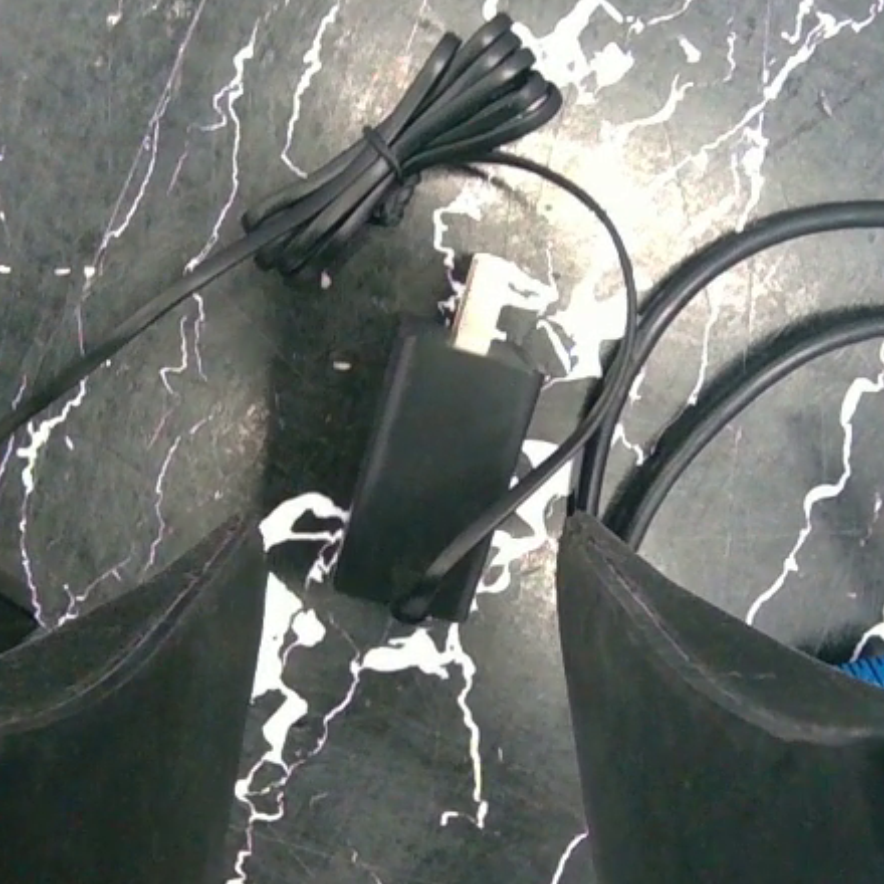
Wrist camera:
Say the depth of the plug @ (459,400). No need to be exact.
16cm

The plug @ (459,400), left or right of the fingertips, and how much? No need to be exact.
1cm right

